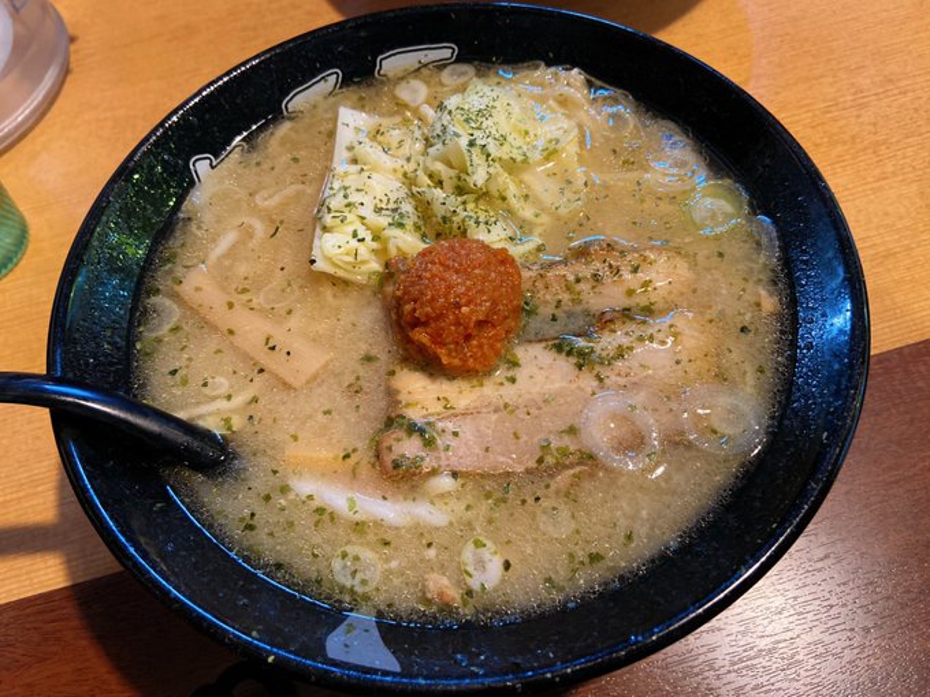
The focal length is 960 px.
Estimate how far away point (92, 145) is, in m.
0.341
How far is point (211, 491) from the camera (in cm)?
24.5
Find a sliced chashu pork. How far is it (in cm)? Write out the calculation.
Position in the image: (534, 398)
Endpoints: (378, 453), (709, 335)
Size in the image = sqrt((709 - 378)^2 + (453 - 335)^2) = 351 px
Actual size: about 9.2 cm
Depth = focal length * actual size / size in the image = 960 * 9.2 / 351 = 25.2 cm
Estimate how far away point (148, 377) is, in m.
0.262
